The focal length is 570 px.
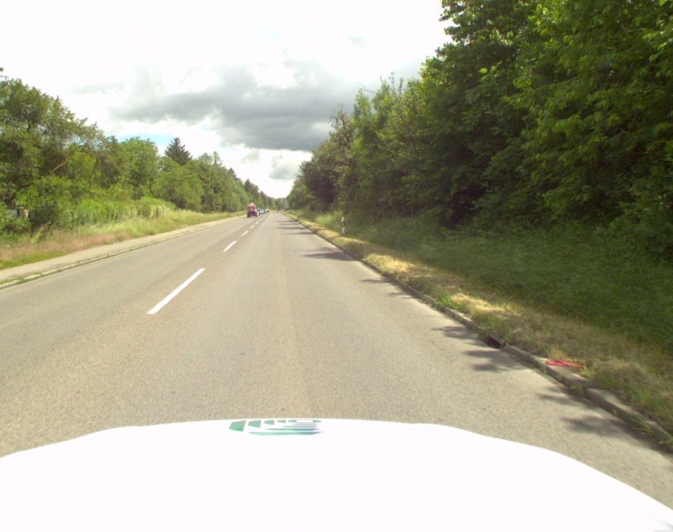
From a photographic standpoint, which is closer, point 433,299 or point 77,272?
point 433,299

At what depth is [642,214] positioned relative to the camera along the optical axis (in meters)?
10.0

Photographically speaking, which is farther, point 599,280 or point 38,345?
point 599,280

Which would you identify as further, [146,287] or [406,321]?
[146,287]

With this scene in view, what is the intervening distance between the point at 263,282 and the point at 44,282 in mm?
5536

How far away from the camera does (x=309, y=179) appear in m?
64.4

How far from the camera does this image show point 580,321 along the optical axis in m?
8.28

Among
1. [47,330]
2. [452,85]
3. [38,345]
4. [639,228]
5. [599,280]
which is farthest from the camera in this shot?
[452,85]

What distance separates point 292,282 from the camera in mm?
11776

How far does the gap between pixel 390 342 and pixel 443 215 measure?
13.6 metres

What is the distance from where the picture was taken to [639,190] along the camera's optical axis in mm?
10970

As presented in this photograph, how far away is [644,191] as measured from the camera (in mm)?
10409

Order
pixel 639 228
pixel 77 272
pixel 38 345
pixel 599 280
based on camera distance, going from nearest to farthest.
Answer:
pixel 38 345
pixel 599 280
pixel 639 228
pixel 77 272

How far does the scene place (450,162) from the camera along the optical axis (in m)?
22.3

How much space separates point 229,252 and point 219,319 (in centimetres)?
1208

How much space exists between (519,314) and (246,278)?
6467 mm

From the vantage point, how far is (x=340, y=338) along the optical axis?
22.3ft

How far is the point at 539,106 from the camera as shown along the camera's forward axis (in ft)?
43.0

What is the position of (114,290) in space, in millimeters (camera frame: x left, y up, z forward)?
(4418, -488, 10852)

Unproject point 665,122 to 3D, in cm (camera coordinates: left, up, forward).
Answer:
(-542, 242, 1007)

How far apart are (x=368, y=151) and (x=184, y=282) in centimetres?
2544

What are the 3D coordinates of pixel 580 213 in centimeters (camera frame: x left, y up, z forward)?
(-567, 129, 1423)

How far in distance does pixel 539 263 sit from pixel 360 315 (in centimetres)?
364
